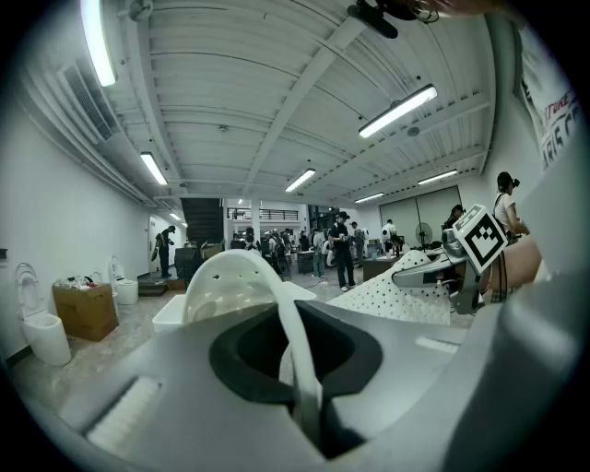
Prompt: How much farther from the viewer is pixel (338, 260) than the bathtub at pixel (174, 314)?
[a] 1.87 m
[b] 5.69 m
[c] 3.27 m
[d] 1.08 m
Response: a

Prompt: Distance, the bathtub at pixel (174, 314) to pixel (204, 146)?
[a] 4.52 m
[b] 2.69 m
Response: b

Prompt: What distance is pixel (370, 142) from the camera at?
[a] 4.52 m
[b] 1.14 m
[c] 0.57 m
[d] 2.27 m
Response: d

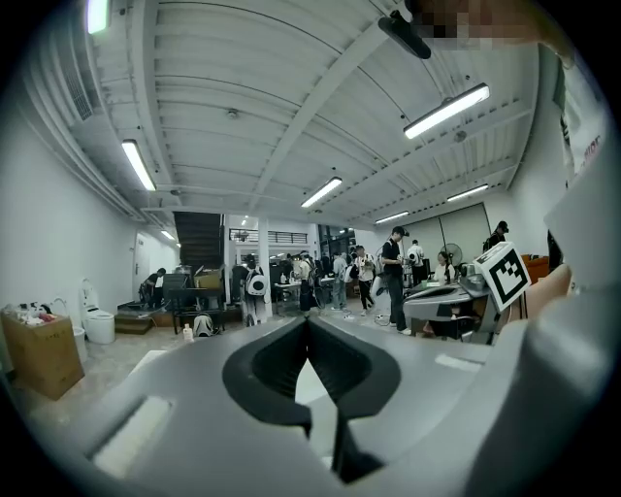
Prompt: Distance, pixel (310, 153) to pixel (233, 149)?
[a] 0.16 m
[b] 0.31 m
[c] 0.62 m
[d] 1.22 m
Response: d

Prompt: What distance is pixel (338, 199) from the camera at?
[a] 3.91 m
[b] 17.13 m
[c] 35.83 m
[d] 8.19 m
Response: a

